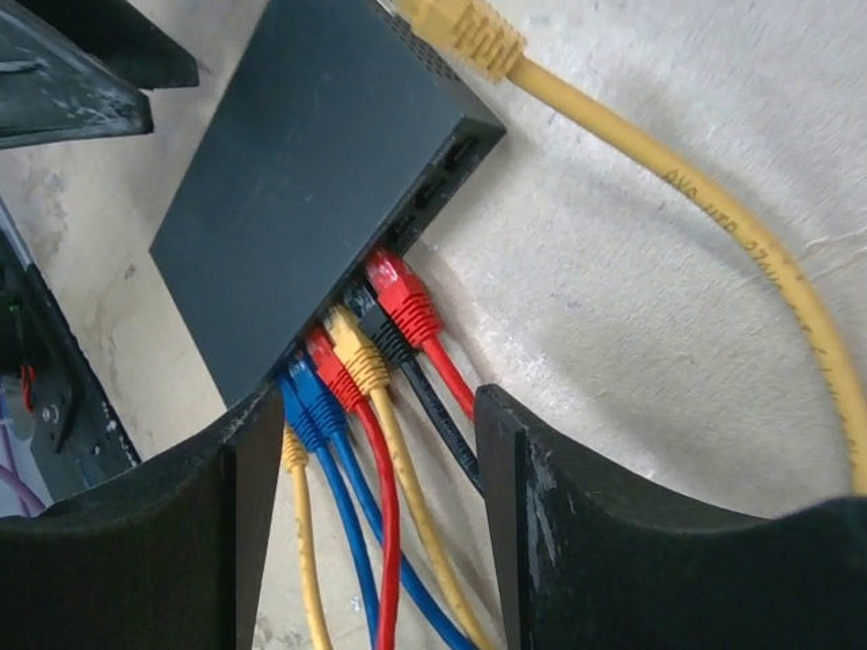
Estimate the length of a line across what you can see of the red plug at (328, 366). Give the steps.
Physical span ≈ 3.4 cm
Edges: (309, 333), (354, 409)
Span in pixels = √((354 − 309)² + (409 − 333)²) = 88 px
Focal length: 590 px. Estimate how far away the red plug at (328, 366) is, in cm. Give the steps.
Depth = focal length × physical span ÷ span in pixels = 590 × 3.4 ÷ 88 = 22.8 cm
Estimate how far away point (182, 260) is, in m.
0.268
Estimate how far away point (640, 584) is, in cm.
5.3
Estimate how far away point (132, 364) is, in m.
0.368
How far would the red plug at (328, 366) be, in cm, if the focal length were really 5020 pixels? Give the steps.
Depth = focal length × physical span ÷ span in pixels = 5020 × 3.4 ÷ 88 = 194.0 cm
